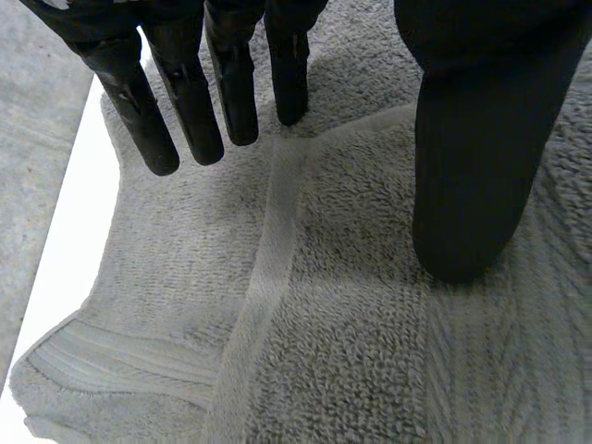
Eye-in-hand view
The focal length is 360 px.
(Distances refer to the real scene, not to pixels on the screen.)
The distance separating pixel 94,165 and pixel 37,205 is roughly 10.9 cm.
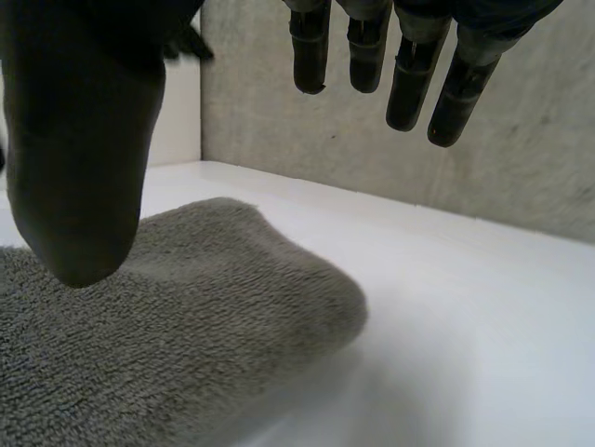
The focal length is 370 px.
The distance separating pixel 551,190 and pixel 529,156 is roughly 5.9 cm.
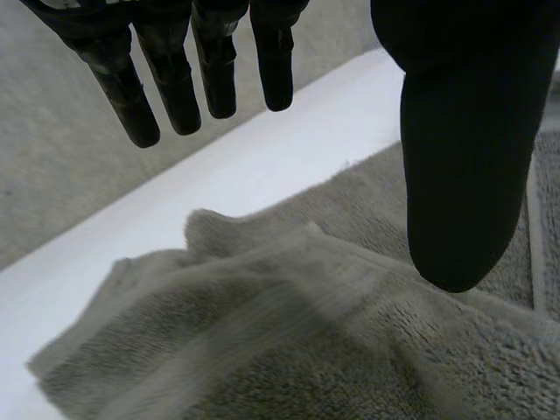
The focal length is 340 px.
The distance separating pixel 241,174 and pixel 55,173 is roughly 32.4 cm.
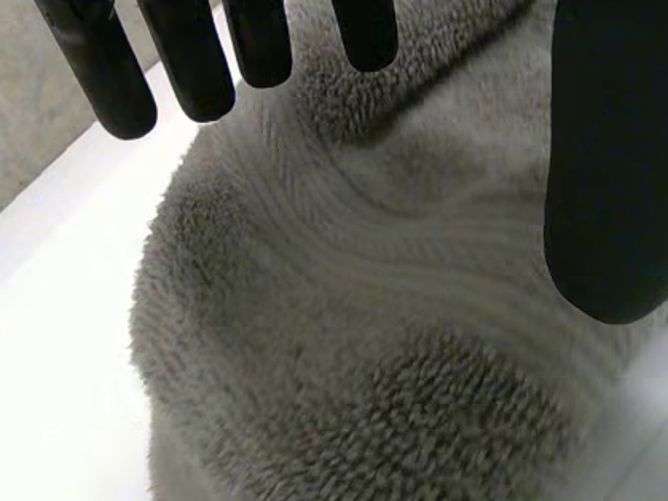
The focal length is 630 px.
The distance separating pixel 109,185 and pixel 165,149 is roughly 5.0 cm.
